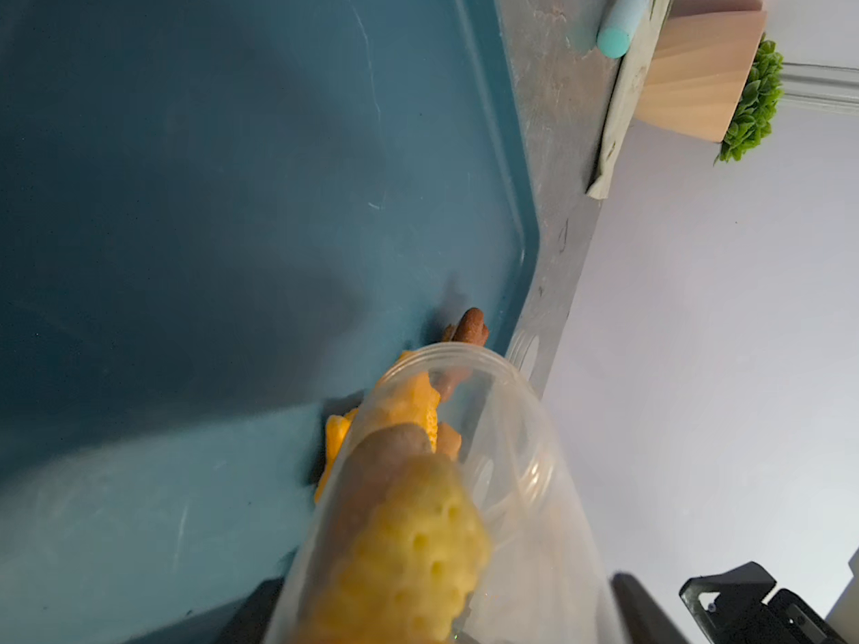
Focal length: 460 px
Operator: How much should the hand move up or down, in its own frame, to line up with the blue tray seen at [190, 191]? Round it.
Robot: up: 7 centimetres
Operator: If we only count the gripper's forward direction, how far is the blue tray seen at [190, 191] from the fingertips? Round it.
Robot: 3 centimetres
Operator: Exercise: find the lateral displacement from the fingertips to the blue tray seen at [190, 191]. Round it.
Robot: left: 5 centimetres
